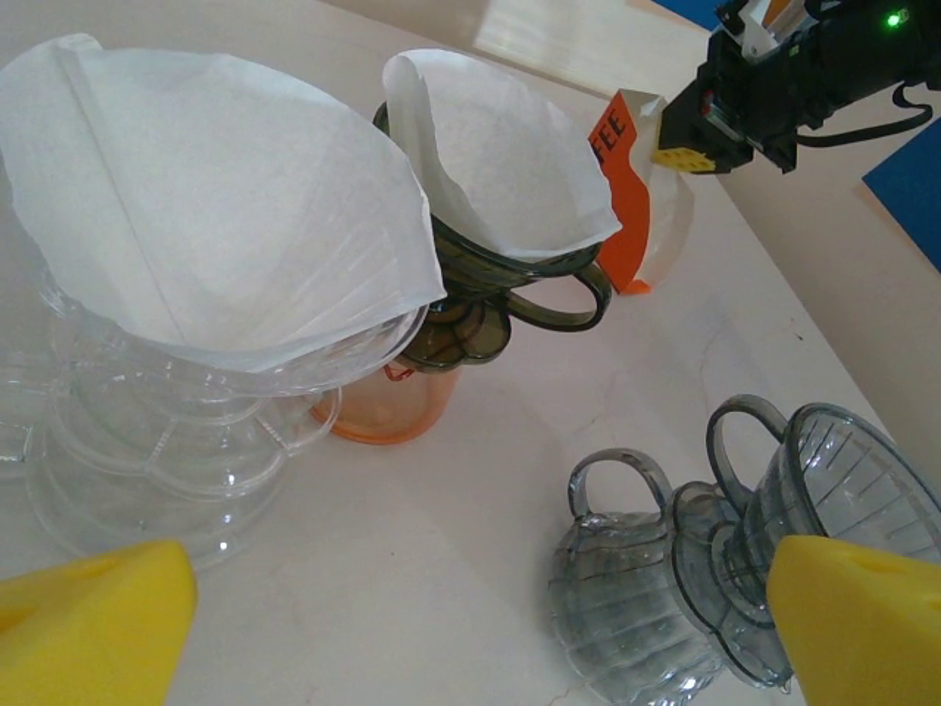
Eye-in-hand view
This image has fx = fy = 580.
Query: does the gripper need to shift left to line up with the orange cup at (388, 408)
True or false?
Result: true
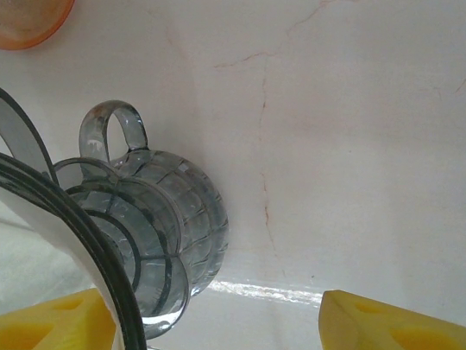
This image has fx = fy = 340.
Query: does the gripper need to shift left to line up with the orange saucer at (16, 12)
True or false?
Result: true
